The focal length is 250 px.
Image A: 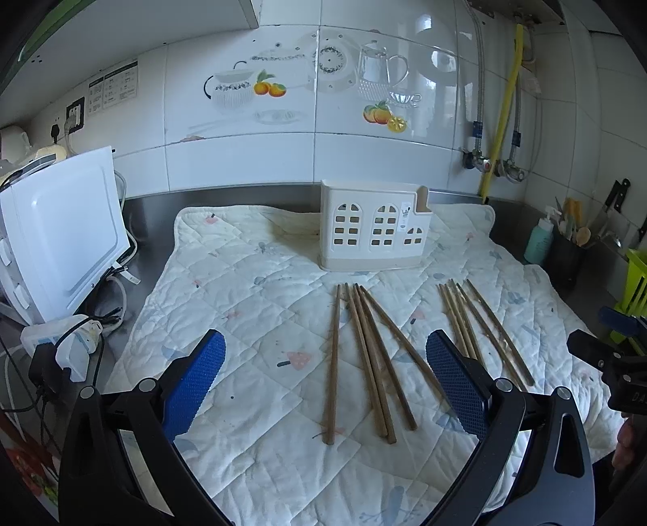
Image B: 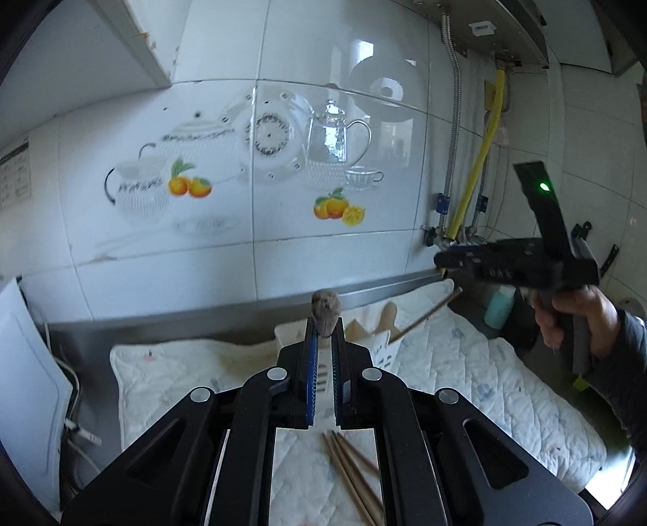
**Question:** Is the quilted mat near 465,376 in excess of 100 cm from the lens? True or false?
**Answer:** False.

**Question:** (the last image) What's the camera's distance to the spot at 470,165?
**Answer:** 51.2 cm.

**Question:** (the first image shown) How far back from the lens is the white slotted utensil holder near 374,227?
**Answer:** 38.9 cm.

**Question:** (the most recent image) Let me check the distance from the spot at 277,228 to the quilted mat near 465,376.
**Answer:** 45.4 cm.

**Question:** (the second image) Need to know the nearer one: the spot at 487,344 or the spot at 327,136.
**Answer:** The spot at 327,136.

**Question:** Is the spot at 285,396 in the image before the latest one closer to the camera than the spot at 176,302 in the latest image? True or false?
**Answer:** True.

